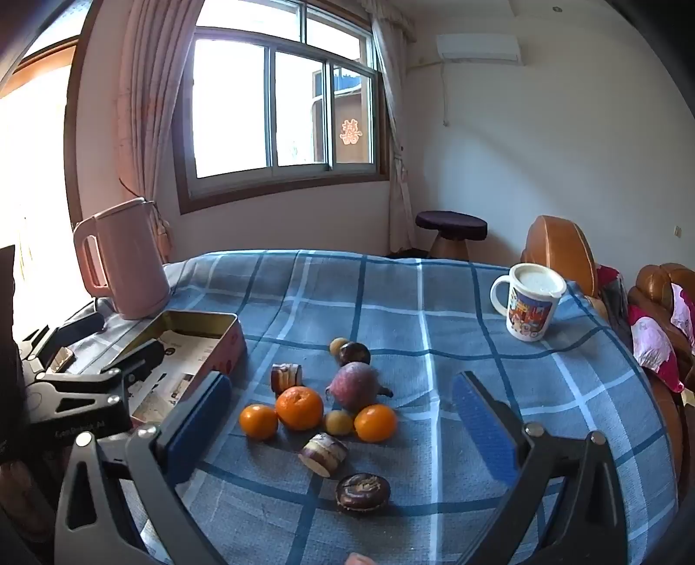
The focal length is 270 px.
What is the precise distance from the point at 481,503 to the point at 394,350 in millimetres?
227

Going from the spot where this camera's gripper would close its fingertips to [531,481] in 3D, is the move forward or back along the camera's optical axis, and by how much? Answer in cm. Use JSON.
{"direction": "back", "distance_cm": 8.7}

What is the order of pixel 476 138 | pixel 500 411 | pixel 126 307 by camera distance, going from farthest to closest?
pixel 476 138
pixel 126 307
pixel 500 411

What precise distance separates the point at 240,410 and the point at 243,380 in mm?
49

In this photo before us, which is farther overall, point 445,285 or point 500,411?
point 445,285

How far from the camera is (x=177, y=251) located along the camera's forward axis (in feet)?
3.660

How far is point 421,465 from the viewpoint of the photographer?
197 mm

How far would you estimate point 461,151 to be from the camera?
6.667 ft

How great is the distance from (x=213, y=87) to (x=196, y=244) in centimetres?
89.9

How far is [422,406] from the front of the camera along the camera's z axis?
0.851 ft

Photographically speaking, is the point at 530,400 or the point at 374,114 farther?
the point at 374,114

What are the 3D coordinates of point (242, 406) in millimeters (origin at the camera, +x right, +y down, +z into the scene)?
(-108, 122, 267)

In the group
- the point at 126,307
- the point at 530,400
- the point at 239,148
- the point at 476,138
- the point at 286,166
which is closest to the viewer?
the point at 530,400

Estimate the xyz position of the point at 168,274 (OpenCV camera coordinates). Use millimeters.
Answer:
(-431, -59, 573)

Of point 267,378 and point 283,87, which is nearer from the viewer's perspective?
point 267,378

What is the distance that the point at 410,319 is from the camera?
1.346 ft

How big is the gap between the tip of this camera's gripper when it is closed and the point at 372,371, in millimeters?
140

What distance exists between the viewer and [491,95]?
1.566 meters

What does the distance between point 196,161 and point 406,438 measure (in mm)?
1405

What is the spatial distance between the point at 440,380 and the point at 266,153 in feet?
5.296

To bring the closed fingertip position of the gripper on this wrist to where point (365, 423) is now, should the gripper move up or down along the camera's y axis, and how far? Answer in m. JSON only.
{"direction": "down", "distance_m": 0.078}

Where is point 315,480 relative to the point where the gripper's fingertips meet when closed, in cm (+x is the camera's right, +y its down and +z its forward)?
(-2.2, 12.4, 6.5)

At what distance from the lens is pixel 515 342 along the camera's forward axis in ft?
1.138

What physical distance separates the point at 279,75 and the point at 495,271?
1.746 m

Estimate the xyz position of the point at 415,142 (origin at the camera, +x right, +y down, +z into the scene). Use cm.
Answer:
(76.7, -155.4, 227.0)

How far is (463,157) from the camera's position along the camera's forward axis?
2.052 metres

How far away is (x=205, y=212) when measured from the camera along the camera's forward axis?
46.11 inches
